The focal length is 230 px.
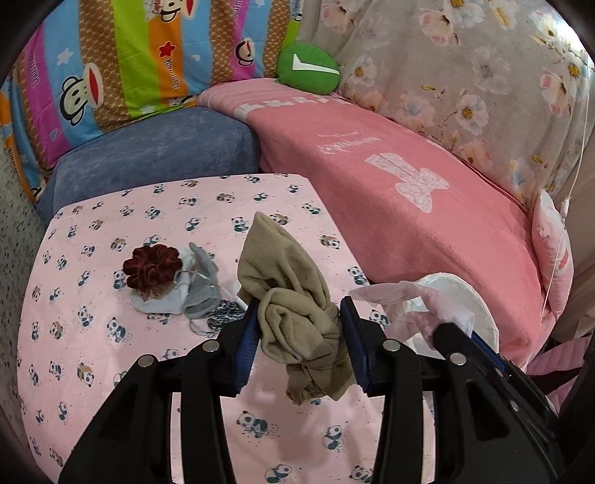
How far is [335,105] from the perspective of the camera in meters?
0.878

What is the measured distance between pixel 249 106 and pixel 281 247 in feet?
2.595

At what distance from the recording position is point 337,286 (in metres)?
0.340

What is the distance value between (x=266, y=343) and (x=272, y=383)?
18.0 cm

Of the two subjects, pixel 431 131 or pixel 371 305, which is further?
pixel 431 131

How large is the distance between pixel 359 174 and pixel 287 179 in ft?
0.545

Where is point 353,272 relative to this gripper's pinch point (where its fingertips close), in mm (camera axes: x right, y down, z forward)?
(83, 11, 233)

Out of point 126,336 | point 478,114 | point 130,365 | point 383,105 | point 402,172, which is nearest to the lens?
point 130,365

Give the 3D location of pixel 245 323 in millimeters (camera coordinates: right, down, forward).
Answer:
(-24, 34, 91)

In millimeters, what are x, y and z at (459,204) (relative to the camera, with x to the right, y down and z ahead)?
(439, -109, 526)

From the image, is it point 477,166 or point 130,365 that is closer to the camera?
point 130,365

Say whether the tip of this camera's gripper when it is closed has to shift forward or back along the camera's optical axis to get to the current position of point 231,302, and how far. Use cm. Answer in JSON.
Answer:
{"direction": "forward", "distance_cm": 13.6}

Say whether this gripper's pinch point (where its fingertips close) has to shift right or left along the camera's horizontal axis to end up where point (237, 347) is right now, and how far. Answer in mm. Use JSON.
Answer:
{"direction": "left", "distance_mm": 24}

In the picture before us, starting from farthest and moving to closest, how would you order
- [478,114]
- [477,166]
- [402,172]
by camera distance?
[477,166], [478,114], [402,172]

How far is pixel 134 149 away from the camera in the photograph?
0.512 m

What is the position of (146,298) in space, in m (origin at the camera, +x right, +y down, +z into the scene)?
(-0.207, 0.071, 0.245)

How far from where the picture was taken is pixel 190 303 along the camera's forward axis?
245mm

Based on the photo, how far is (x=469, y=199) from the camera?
1.863 ft

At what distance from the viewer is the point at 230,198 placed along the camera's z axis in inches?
16.61

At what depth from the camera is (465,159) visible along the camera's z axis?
31.41 inches

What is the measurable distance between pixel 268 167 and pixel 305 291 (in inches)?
28.51

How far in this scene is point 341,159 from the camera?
20.91 inches

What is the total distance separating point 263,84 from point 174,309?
1077mm

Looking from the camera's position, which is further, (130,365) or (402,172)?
(402,172)

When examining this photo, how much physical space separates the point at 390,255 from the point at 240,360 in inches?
19.46

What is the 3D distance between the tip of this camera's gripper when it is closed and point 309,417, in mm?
184

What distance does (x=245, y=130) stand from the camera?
69.3 cm
